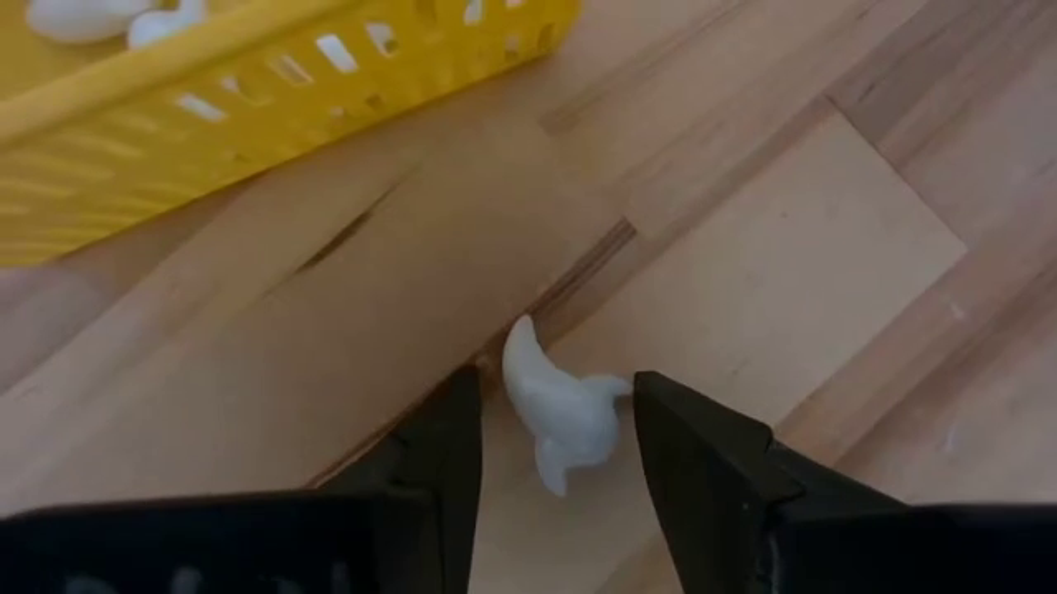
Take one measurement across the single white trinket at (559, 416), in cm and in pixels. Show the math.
True span ≈ 2.6 cm
Endpoints: (504, 381), (613, 450)
Span in pixels = √((613 − 504)² + (450 − 381)²) = 129 px
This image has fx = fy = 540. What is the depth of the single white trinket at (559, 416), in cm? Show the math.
Depth = focal length × true span / span in pixels = 540 × 2.6 / 129 = 10.9 cm
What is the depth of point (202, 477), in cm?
10.8
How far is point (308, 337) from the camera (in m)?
0.11
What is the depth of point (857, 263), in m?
0.11
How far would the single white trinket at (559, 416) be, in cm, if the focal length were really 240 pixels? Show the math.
Depth = focal length × true span / span in pixels = 240 × 2.6 / 129 = 4.8 cm
